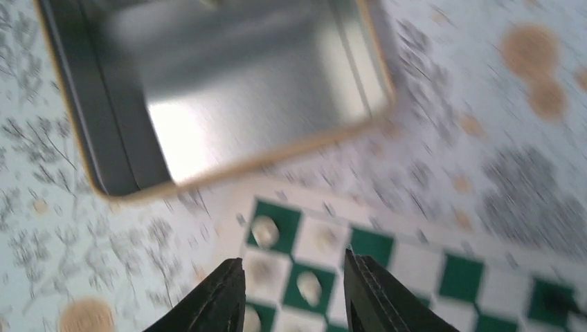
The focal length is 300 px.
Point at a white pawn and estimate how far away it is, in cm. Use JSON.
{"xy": [266, 232], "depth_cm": 21.2}
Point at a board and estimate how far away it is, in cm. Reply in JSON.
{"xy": [480, 279], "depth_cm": 22.7}
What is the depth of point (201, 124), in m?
0.222
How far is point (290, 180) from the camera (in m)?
0.226
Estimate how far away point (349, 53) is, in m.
0.226
